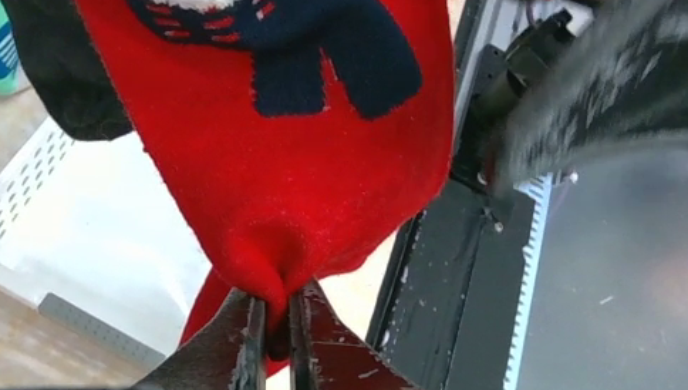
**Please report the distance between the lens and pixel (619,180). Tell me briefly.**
It's roughly 73.0 cm from the lens.

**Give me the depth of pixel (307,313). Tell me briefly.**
It's 11.0 cm away.

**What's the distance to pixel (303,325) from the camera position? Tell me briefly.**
Depth: 10.4 cm.

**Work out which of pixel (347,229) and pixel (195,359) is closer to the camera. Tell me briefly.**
Pixel (195,359) is closer to the camera.

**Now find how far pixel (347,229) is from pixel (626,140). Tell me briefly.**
5.7 cm or so.

